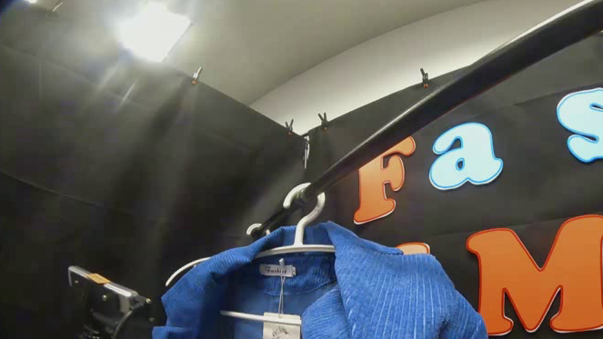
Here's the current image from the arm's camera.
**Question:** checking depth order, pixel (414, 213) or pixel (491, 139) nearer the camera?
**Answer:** pixel (491, 139)

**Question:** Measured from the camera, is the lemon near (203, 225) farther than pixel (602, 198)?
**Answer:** not in view

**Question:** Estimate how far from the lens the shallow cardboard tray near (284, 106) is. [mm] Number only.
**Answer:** not in the image

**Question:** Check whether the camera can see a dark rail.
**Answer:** yes

